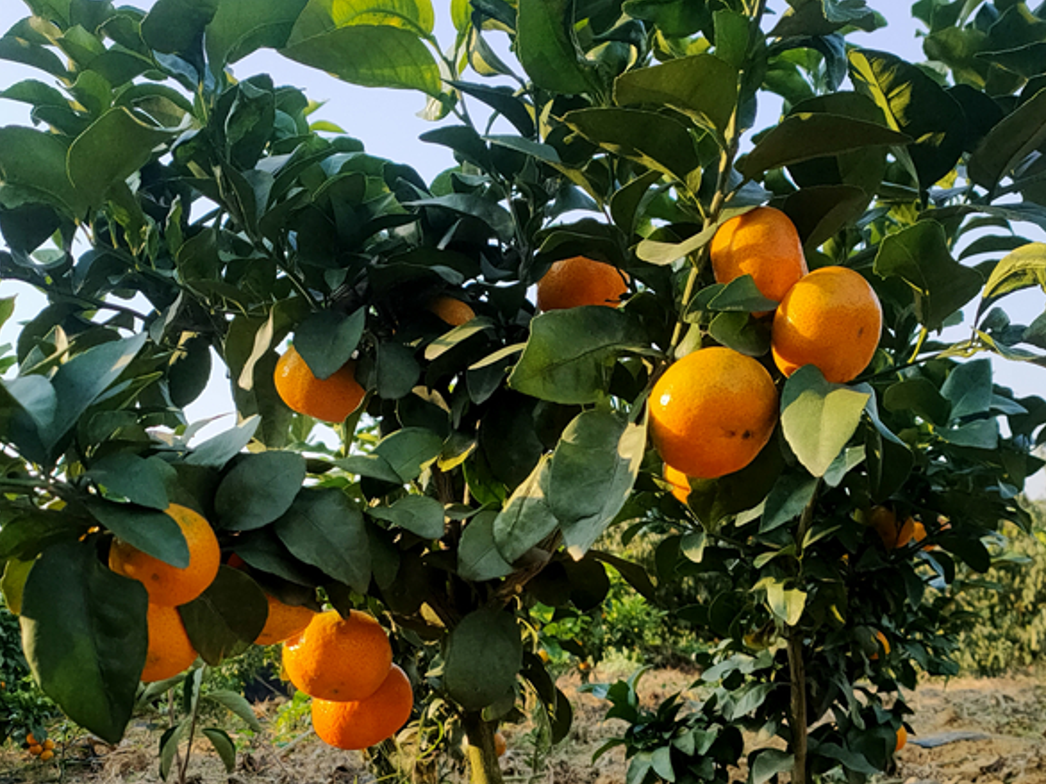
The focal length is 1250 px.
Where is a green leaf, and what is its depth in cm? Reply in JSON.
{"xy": [84, 636], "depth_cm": 66.6}
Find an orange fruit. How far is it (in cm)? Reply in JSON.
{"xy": [713, 413], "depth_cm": 66.5}
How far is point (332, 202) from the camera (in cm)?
86.1
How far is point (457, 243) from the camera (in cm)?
89.6
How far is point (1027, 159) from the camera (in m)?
0.774
